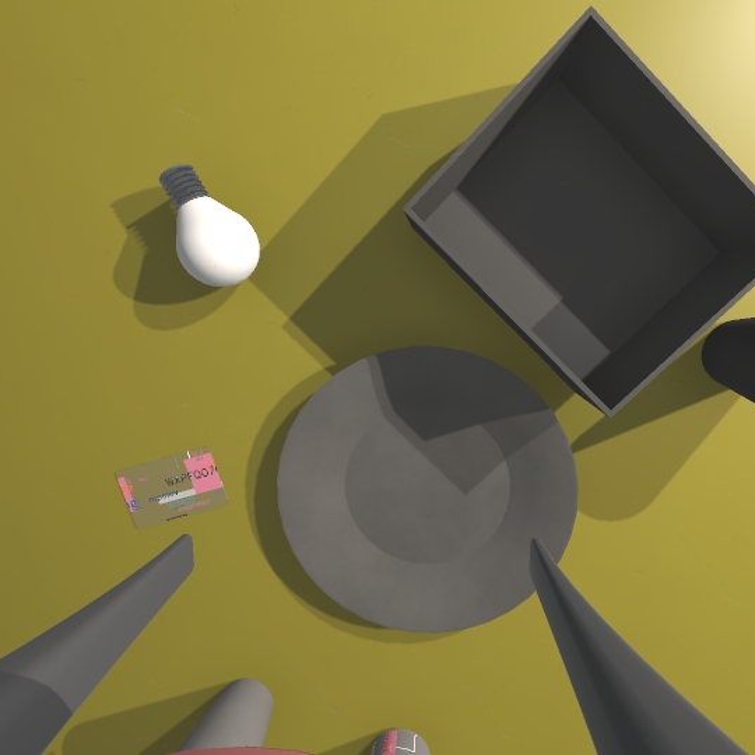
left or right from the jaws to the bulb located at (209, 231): left
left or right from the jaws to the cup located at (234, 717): left
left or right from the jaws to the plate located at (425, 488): right
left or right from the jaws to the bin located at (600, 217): right
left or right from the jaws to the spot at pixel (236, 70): left
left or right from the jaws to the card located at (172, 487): left
